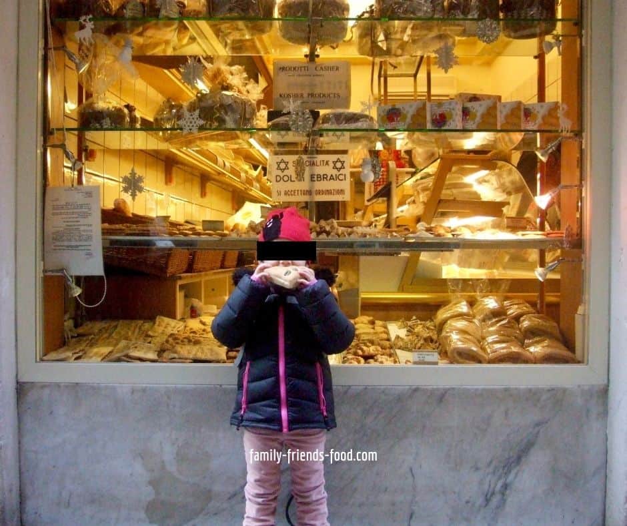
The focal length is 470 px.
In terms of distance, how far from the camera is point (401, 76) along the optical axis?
2.46 m

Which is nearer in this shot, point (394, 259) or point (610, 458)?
point (610, 458)

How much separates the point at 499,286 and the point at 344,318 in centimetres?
131

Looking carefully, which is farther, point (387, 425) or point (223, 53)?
point (223, 53)

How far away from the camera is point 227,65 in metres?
2.26

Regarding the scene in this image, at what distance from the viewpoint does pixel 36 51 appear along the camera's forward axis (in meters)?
1.88

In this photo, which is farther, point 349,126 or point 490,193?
point 490,193

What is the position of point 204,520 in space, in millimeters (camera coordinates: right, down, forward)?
(-431, 1018, 1874)

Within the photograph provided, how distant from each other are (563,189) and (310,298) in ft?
4.38

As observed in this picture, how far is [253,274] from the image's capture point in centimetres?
147

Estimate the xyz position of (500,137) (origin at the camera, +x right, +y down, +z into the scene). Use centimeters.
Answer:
(86, -57, 217)

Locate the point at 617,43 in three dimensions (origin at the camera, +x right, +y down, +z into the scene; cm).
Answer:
(116, -84, 181)

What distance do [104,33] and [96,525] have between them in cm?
207

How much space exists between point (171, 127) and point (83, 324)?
1017 millimetres

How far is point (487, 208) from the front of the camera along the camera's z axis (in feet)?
7.86

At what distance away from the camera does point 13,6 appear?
184 cm

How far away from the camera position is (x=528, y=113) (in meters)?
2.04

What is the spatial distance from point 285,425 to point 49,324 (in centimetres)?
120

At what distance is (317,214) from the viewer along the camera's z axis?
2.14 metres

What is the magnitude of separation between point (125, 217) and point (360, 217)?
3.64 feet

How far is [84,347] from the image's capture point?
207 centimetres
